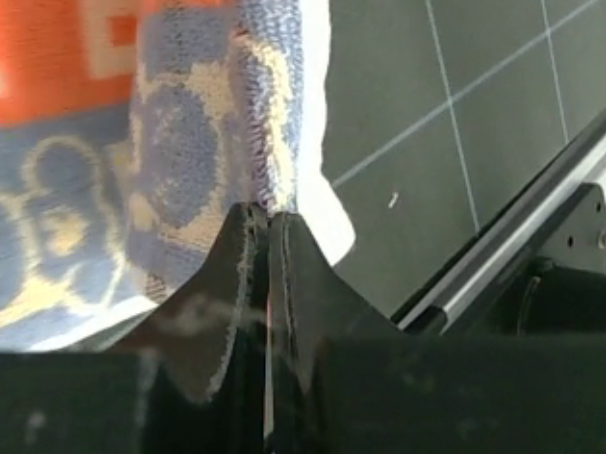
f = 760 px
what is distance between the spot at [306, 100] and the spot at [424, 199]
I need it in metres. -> 0.213
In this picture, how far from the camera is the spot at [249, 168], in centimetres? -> 14.1
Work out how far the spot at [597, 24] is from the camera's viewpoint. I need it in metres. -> 0.459
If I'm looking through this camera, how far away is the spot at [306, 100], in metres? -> 0.141
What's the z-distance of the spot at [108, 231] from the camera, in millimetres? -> 231
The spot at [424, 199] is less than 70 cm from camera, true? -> yes
